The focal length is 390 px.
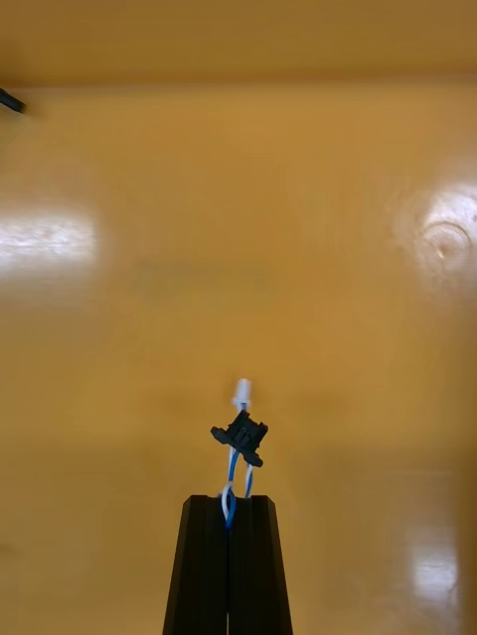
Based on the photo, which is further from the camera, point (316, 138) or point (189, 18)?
point (316, 138)

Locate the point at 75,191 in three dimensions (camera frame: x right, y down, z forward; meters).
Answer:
(-0.055, -0.044, 0.137)

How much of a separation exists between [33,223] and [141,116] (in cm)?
5.4

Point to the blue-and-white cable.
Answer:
(234, 464)

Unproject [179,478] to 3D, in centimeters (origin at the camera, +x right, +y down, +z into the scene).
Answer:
(-1.9, 6.1, 14.7)

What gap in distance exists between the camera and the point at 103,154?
13.5 cm

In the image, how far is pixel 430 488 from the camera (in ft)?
0.462

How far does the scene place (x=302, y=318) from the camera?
0.449 ft

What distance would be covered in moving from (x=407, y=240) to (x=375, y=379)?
0.049m

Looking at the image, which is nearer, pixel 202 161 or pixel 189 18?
pixel 189 18

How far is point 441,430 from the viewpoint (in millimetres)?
138

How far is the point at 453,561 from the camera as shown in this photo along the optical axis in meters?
0.144

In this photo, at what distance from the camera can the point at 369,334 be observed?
0.445 ft

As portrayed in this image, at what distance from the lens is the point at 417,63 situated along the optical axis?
11.9cm

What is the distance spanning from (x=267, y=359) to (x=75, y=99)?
112 mm

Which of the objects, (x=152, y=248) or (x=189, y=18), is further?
(x=152, y=248)

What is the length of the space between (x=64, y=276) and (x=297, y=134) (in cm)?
9.5

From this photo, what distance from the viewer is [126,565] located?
153 mm
